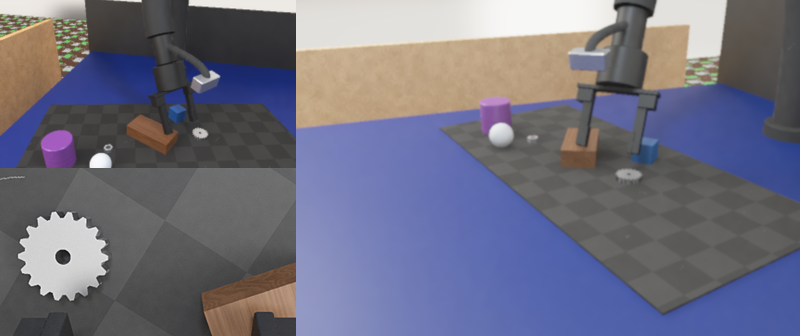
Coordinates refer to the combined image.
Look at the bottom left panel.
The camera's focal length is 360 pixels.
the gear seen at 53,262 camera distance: 0.154 m
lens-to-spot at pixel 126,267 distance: 0.159 m
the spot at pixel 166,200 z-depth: 0.153 m
